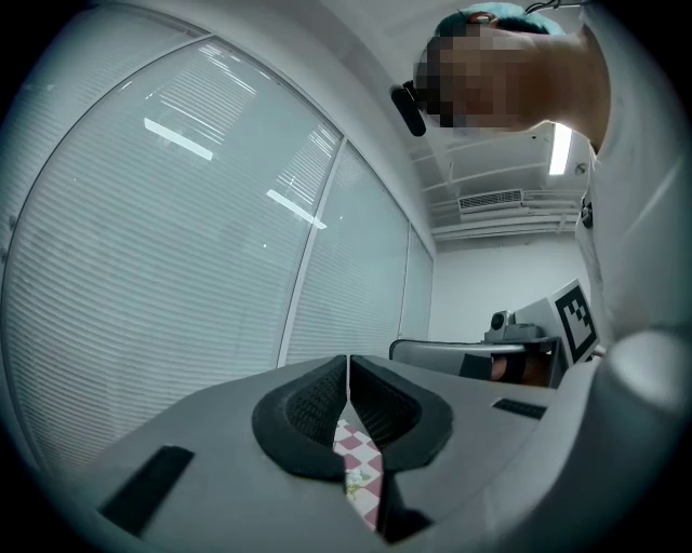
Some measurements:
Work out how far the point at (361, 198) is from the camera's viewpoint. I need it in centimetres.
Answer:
The depth is 102.7 centimetres.
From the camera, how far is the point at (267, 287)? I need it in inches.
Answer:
It's roughly 22.5 inches from the lens.
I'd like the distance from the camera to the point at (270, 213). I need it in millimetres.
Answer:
The point at (270, 213) sits about 582 millimetres away.
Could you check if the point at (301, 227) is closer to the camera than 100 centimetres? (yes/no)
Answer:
Yes.
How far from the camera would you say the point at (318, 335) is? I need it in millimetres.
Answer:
The camera is 726 millimetres from the point at (318, 335).
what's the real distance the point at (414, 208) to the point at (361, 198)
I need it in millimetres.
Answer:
Around 1080 millimetres.
